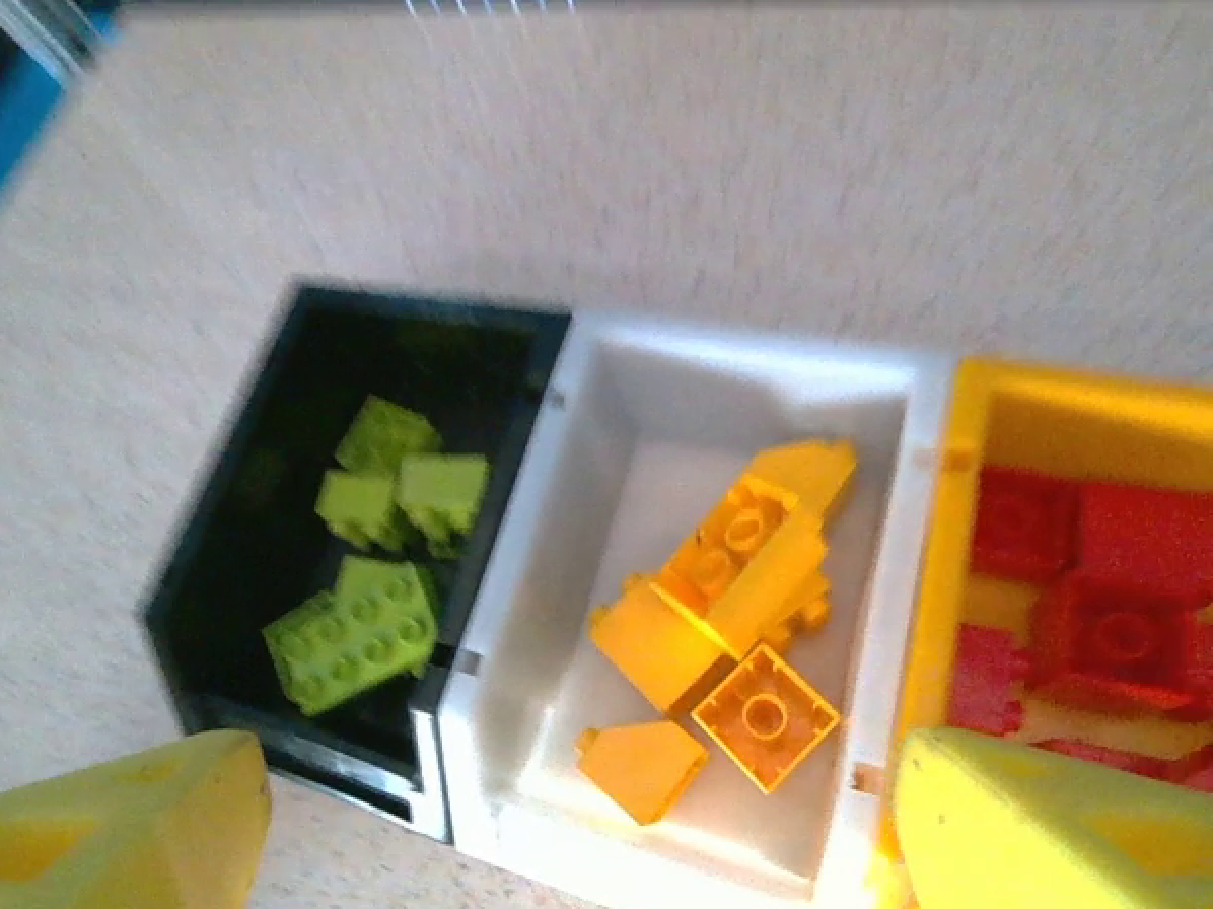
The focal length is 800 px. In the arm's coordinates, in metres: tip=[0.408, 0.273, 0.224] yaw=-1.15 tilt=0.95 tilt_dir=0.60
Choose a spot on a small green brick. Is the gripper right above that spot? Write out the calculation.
Small green brick: pixel (386, 433)
Where the gripper would land: (728, 840)
Offset right in the picture ≈ -0.126 m
Offset up in the picture ≈ 0.162 m
Picture right, in the arm's axes = (cos(yaw), sin(yaw)) = (cos(-1.15), sin(-1.15)) = (0.408, -0.913)
Picture up, in the arm's axes = (-sin(yaw), cos(yaw)) = (0.913, 0.408)
Move = offset right × picture right + offset up × picture up = -0.126 × (0.408, -0.913) + 0.162 × (0.913, 0.408) = (0.096, 0.181) m
New position = tip + move = (0.408, 0.273) + (0.096, 0.181) = (0.504, 0.454) m
Distance to move = √(0.096² + 0.181²) = 0.205 m
Lined up (within 0.02 m)? 0.205 ≥ 0.02, so no
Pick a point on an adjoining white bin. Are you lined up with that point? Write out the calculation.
Adjoining white bin: pixel (656, 412)
Where the gripper would land: (728, 840)
Offset right in the picture ≈ -0.008 m
Offset up in the picture ≈ 0.145 m
Picture right, in the arm's axes = (cos(yaw), sin(yaw)) = (cos(-1.15), sin(-1.15)) = (0.408, -0.913)
Picture up, in the arm's axes = (-sin(yaw), cos(yaw)) = (0.913, 0.408)
Move = offset right × picture right + offset up × picture up = -0.008 × (0.408, -0.913) + 0.145 × (0.913, 0.408) = (0.129, 0.066) m
New position = tip + move = (0.408, 0.273) + (0.129, 0.066) = (0.537, 0.339) m
Distance to move = √(0.129² + 0.066²) = 0.145 m
Lined up (within 0.02 m)? 0.145 ≥ 0.02, so no
